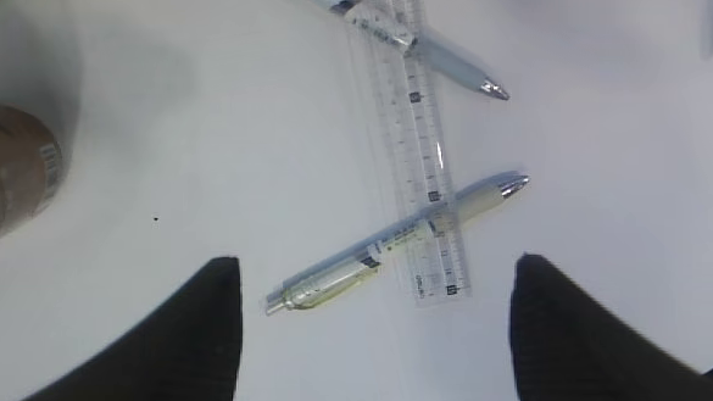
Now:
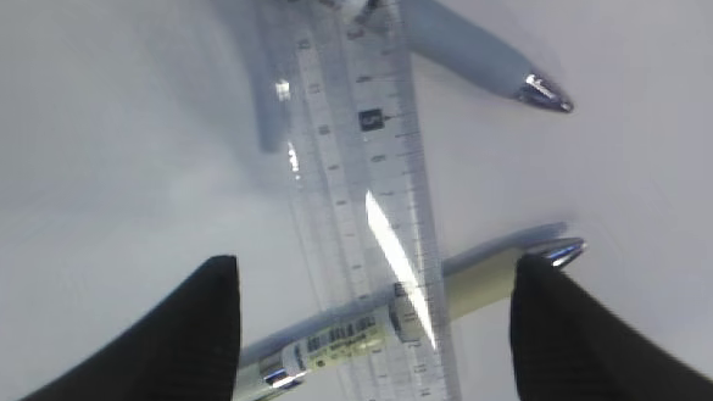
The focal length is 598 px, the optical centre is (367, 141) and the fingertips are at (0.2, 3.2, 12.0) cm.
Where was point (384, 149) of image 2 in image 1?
[421, 113]
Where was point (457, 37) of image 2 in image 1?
[451, 59]
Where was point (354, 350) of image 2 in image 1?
[408, 237]
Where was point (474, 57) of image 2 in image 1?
[459, 69]
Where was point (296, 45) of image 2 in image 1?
[381, 61]
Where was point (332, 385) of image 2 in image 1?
[396, 264]
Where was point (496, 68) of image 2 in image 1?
[469, 78]
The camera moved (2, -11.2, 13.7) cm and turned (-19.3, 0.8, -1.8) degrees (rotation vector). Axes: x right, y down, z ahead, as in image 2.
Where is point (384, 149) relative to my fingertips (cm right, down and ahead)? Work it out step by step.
In image 1: (421, 113)
Lens distortion: small
With the camera's turn undone = (421, 113) rotated by (19.3, -0.8, 1.8) degrees = (421, -98)
Shift in y = -98 - 149 = -247 px
Pixels from centre = -98 - 141 = -239 px
Depth = (focal length · move down - pixels from centre · move ahead) / shift = (598 · (-11.2) - (-239) · 13.7) / (-247) = (-6697.6 - (-3274.3)) / (-247) = -3423.3 / (-247) = 13.9 cm
Right of the camera = (x - centre x) · depth / focal length = (384 - 367) · 13.9 / 598 = 0.4 cm
Down from the camera = (y - centre y) · depth / focal length = (149 - 141) · 13.9 / 598 = 0.2 cm
From the fingertips = (right, down, depth) - fingertips = (0.4, 0.2, 13.9) - (0.2, 3.2, 12.0) = (0.2, -3.0, 1.9) cm
Between the fingers? no
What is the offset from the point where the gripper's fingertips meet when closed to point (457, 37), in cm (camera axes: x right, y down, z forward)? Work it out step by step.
In image 1: (451, 59)
Lens distortion: small
With the camera's turn undone = (451, 59) rotated by (19.3, -0.8, 1.8) degrees = (458, -162)
Shift in y = -162 - 37 = -199 px
Pixels from centre = -162 - 141 = -303 px
Depth = (focal length · move down - pixels from centre · move ahead) / shift = (598 · (-11.2) - (-303) · 13.7) / (-199) = (-6697.6 - (-4151.1)) / (-199) = -2546.5 / (-199) = 12.8 cm
Right of the camera = (x - centre x) · depth / focal length = (457 - 367) · 12.8 / 598 = 1.9 cm
Down from the camera = (y - centre y) · depth / focal length = (37 - 141) · 12.8 / 598 = -2.2 cm
From the fingertips = (right, down, depth) - fingertips = (1.9, -2.2, 12.8) - (0.2, 3.2, 12.0) = (1.7, -5.4, 0.8) cm
Between the fingers? no
